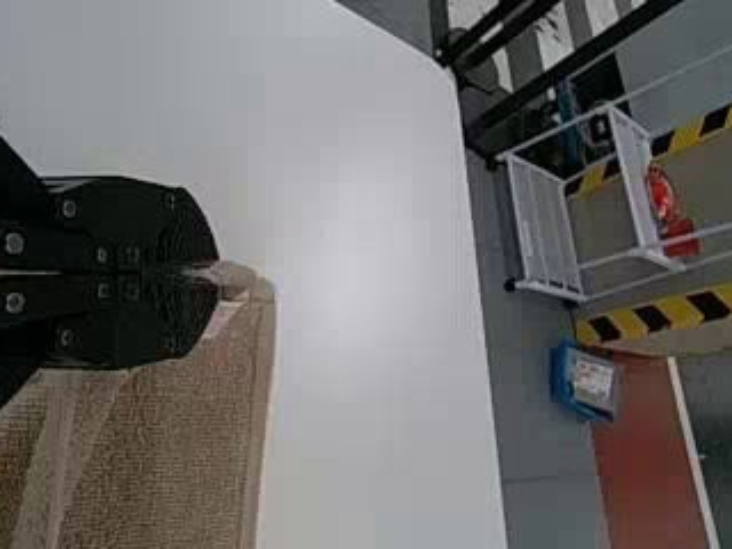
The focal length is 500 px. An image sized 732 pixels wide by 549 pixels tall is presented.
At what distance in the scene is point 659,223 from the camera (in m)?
1.563

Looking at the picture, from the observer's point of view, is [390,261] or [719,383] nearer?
[390,261]

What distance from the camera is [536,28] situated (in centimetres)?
265.6

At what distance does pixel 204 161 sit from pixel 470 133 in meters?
1.753

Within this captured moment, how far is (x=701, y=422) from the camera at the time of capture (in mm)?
2511

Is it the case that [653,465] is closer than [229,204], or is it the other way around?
[229,204]

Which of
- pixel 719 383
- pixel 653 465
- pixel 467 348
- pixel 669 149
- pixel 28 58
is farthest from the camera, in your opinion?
pixel 719 383

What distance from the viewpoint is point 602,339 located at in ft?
6.292

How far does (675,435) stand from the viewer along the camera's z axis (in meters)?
2.301

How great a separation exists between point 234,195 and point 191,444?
5.50 inches

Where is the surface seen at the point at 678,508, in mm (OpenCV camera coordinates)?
(1381, 1038, 2123)

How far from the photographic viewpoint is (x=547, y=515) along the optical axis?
1614 mm

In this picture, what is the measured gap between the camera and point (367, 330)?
1.054ft

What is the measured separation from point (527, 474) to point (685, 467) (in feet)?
3.915

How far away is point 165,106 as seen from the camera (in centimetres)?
28.6

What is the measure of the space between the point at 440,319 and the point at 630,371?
7.278 feet

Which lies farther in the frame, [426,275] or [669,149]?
[669,149]

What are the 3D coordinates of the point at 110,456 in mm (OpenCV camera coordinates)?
(-109, 78, 215)

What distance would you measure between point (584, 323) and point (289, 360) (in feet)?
6.270

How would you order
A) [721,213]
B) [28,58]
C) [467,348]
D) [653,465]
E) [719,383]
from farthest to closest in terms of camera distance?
[719,383] > [653,465] > [721,213] > [467,348] > [28,58]

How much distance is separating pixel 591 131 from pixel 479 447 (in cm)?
211.5

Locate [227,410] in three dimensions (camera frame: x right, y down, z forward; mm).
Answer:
(-68, 67, 247)

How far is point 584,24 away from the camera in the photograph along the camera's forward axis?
3.163 m
